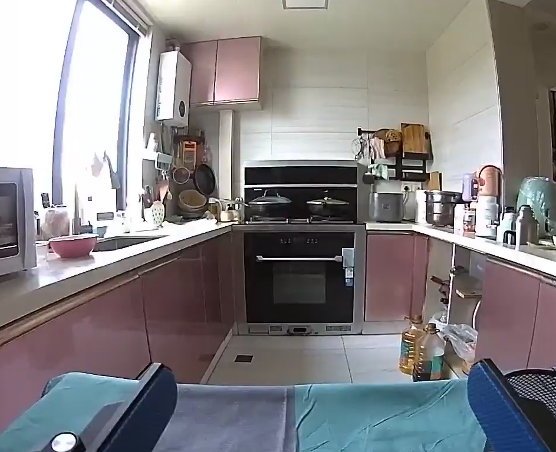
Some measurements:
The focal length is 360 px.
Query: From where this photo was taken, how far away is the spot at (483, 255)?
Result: 1.397 m
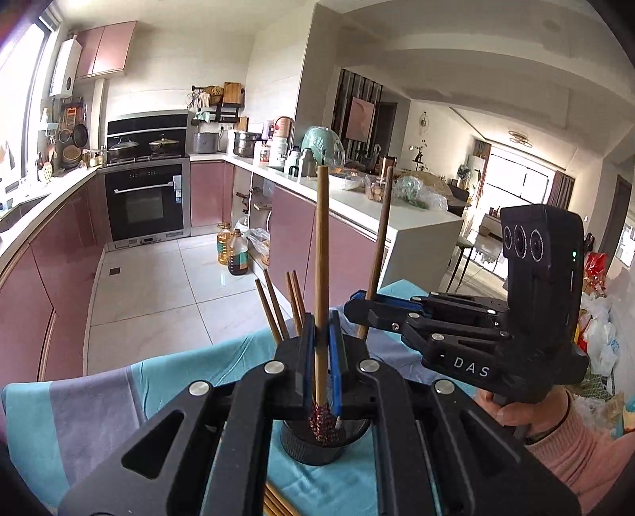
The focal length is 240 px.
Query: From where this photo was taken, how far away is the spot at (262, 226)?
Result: 1.729 m
